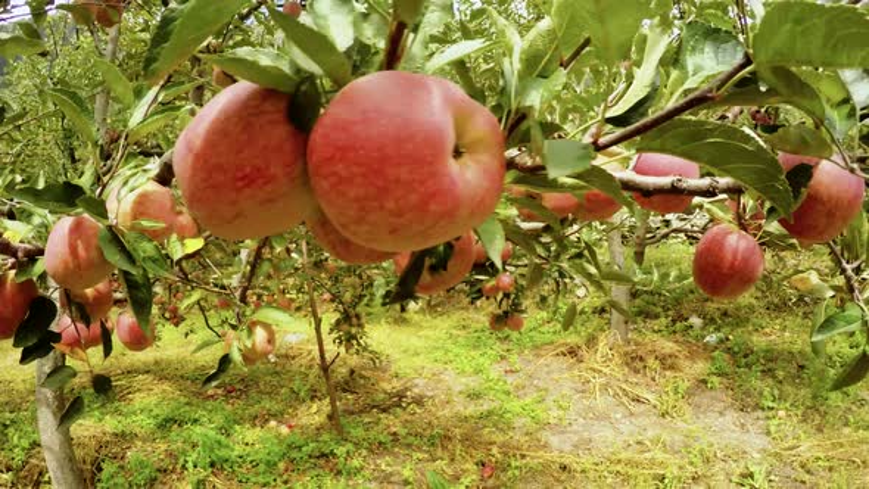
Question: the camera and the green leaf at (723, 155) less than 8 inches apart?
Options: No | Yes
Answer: No

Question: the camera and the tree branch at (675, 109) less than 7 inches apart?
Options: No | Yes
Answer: No

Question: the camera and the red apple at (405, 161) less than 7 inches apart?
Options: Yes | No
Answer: No

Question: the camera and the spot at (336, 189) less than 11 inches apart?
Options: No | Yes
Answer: No

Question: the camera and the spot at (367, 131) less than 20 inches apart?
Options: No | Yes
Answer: Yes

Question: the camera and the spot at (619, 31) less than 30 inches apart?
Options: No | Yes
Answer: Yes

